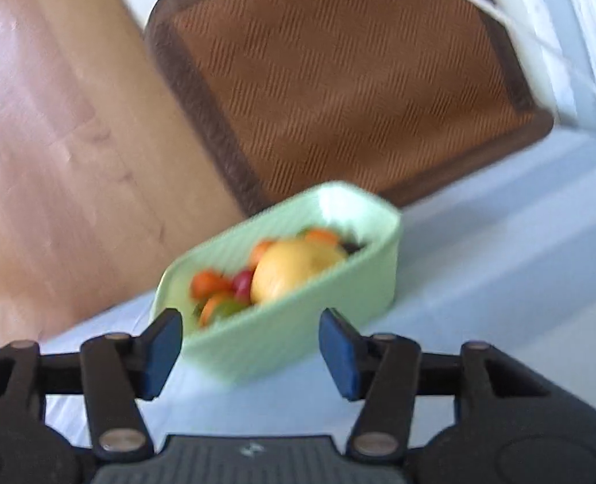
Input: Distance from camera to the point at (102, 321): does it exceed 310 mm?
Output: Yes.
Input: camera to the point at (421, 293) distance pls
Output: Roughly 264 mm.
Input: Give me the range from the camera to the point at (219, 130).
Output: 438 mm or so.
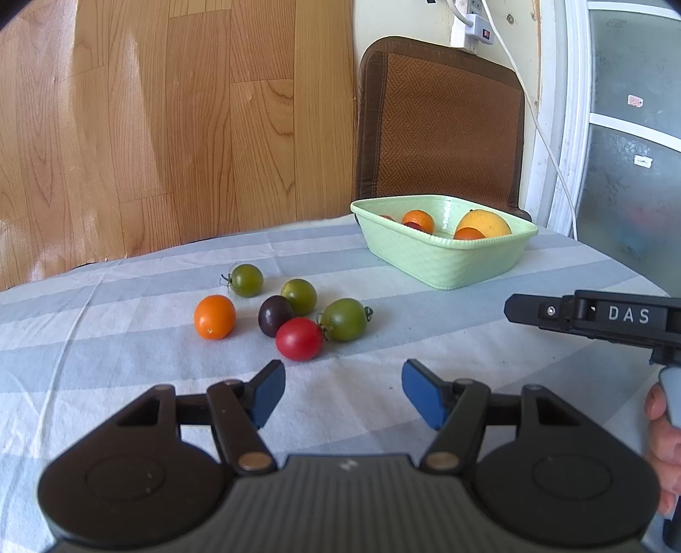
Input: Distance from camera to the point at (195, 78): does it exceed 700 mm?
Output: No.
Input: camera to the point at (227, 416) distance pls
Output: Roughly 77 mm.
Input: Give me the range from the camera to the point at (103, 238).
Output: 353 mm or so.
